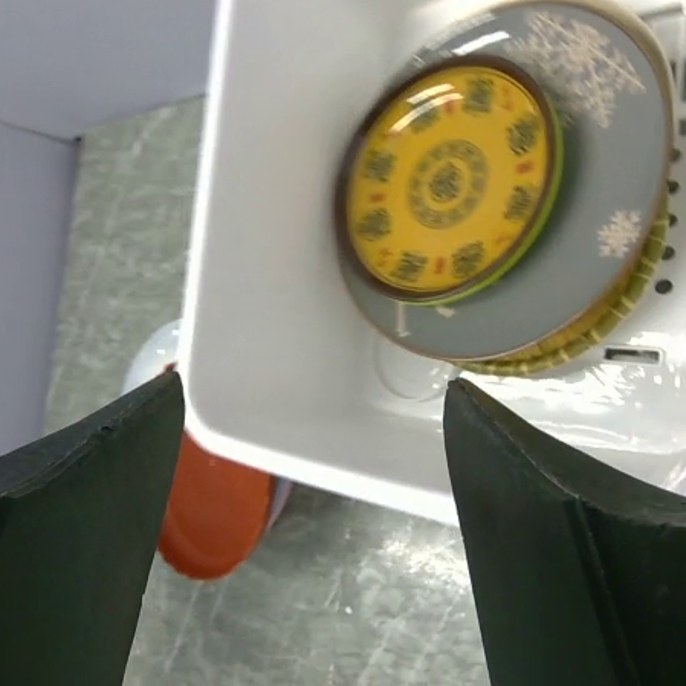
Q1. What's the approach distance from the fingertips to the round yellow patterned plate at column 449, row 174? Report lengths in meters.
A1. about 0.217 m

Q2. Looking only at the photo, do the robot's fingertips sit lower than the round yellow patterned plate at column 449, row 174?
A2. yes

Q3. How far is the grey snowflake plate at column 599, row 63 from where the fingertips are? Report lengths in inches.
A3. about 10.4 in

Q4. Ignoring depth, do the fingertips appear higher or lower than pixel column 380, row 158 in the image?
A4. lower

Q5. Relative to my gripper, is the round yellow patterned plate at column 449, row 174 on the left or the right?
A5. right

